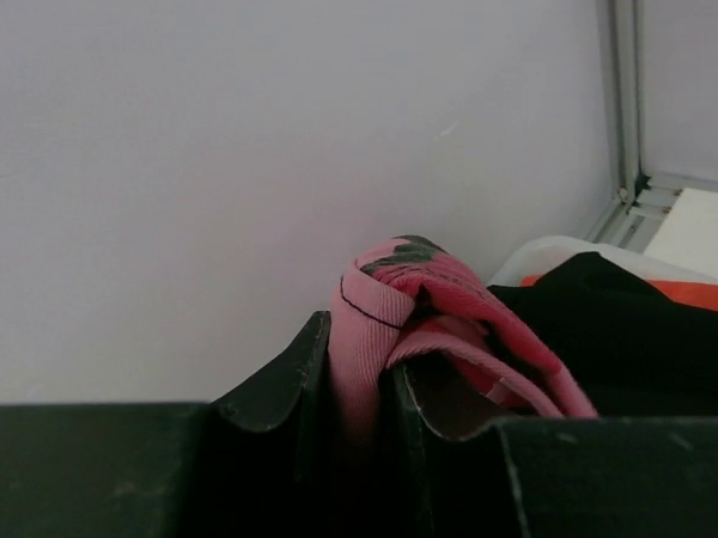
> In three-dimensional space, how far apart are the point at x=231, y=328 and the pink cloth at x=403, y=293 (inches)?
7.9 inches
> Check whether the distance from the camera to the pink cloth at x=403, y=293 is below 10 inches. (yes/no)
yes
> From the camera's point of view, which is nearer: the point at x=231, y=328 or the point at x=243, y=393?
the point at x=243, y=393
> Guess how far the point at x=132, y=109 is from the lens. [inches]
8.3 inches
> please estimate depth for the point at x=543, y=282
[inches]
14.2 inches
> Give the depth of the point at x=206, y=57 relative to the camera. [inches]
8.8 inches
